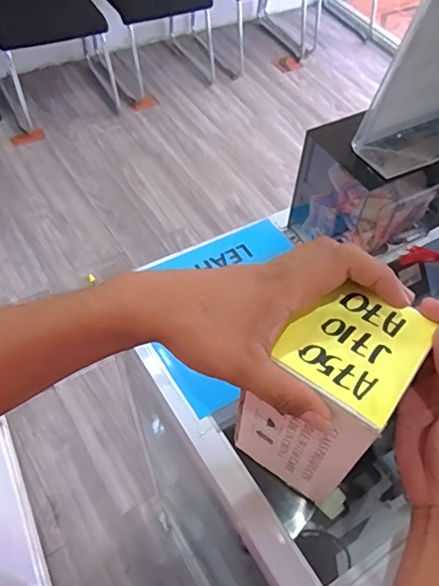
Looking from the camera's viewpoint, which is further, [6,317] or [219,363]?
[6,317]

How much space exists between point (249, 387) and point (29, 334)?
0.471 feet

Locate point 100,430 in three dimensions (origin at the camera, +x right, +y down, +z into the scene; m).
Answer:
(-0.358, 0.419, 1.471)

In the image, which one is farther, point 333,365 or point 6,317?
point 6,317

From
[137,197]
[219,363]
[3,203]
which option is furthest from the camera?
[137,197]

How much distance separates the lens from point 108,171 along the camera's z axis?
2199 millimetres

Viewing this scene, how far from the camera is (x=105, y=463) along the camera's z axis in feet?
4.705

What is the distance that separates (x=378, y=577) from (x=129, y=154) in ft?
6.901

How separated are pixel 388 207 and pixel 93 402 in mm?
1213

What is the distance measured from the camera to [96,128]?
7.850ft

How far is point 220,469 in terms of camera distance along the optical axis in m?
0.421

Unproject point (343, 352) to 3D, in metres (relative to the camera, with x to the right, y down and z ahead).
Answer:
(0.079, 0.038, 0.301)

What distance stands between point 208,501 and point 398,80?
124.3cm

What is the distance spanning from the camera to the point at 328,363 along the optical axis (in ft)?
0.973

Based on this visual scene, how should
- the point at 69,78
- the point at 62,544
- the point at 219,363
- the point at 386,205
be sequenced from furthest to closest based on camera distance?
the point at 69,78 > the point at 62,544 > the point at 386,205 > the point at 219,363

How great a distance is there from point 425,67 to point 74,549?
54.28 inches

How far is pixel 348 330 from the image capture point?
31.1cm

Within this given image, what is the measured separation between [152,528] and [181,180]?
5.012 feet

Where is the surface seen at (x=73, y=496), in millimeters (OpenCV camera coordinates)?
(-414, 584, 1379)

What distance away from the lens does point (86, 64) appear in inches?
104.35

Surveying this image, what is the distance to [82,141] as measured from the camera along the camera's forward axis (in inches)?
91.82

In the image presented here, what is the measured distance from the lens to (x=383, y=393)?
284 mm

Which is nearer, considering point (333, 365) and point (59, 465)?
point (333, 365)
